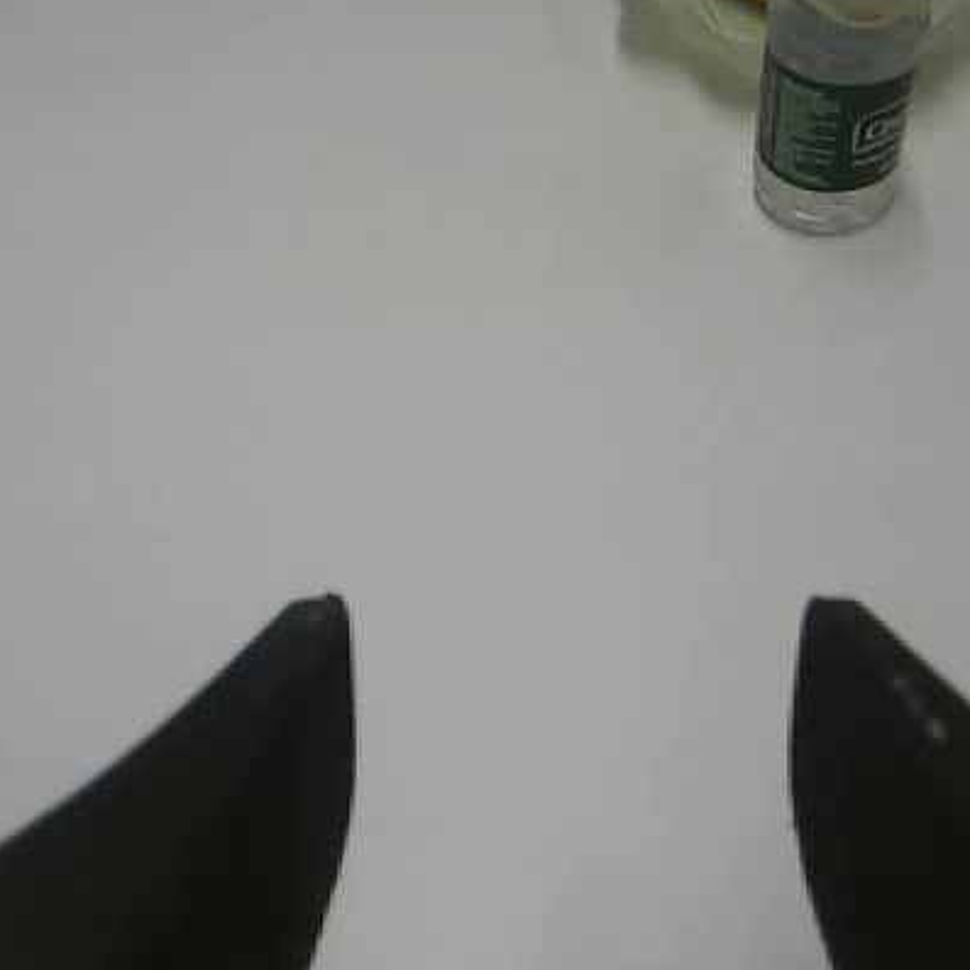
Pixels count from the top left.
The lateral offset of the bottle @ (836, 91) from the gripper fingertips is 10 cm to the right.
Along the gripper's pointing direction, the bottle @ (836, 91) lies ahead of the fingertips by 35 cm.
